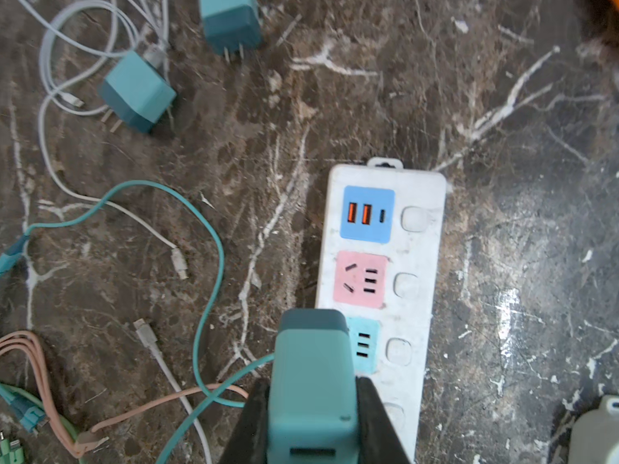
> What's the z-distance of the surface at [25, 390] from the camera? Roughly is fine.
~27 cm
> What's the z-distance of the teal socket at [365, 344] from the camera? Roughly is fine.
~19 cm
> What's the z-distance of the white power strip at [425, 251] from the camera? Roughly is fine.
~18 cm
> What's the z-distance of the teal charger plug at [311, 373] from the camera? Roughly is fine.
~8 cm
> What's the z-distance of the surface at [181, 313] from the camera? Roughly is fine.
~24 cm
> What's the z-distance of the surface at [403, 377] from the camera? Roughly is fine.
~19 cm
